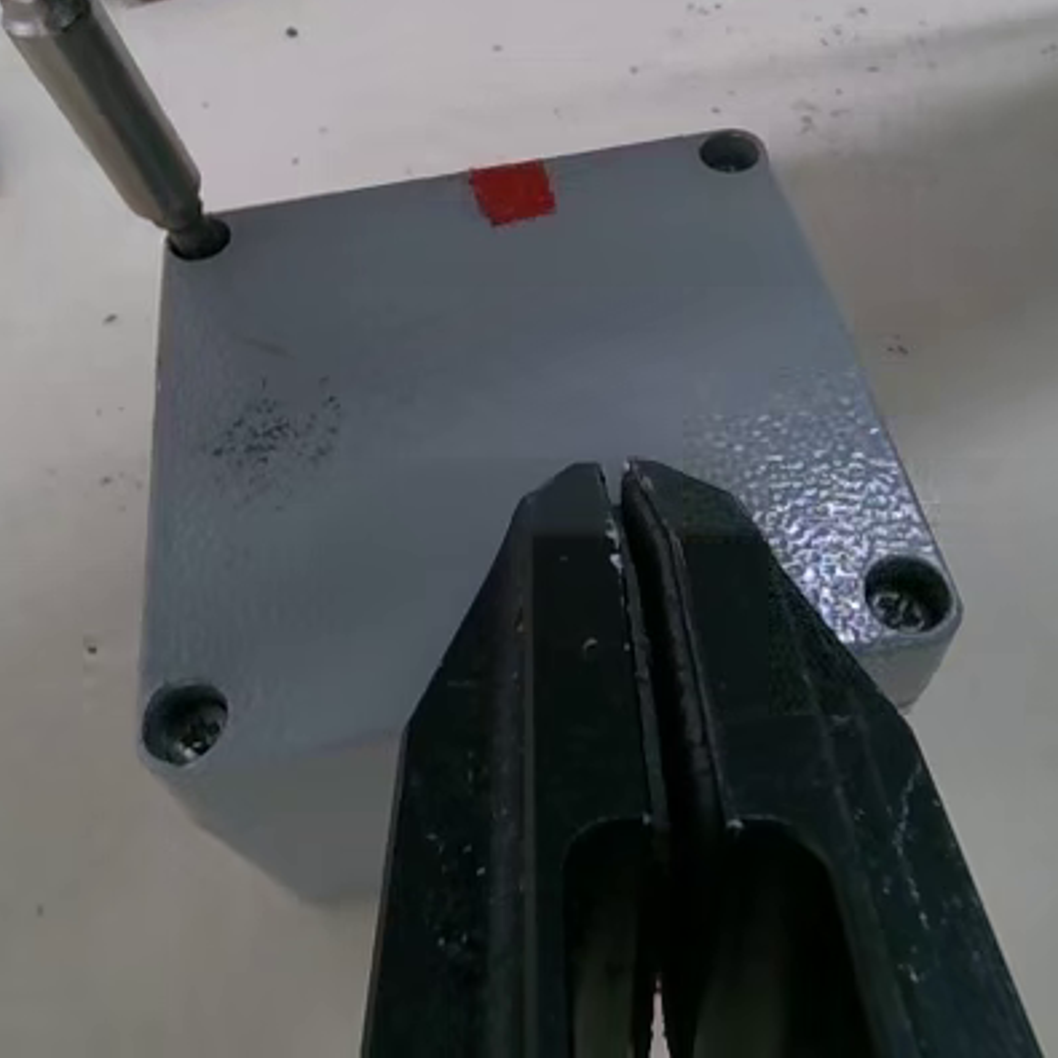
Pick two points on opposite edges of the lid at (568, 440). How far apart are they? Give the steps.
Physical size ≈ 7.7 cm
Edges: (152, 480), (875, 411)
Size in the image = √((875 - 152)² + (480 - 411)²) = 726 px
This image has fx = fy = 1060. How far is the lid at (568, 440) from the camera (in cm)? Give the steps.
Depth = focal length · physical size / size in the image = 1060 · 7.7 / 726 = 11.2 cm
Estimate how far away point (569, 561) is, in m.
0.080
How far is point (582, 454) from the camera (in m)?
0.107
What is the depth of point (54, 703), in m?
0.158
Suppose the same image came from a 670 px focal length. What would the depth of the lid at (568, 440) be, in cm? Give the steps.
Depth = focal length · physical size / size in the image = 670 · 7.7 / 726 = 7.1 cm
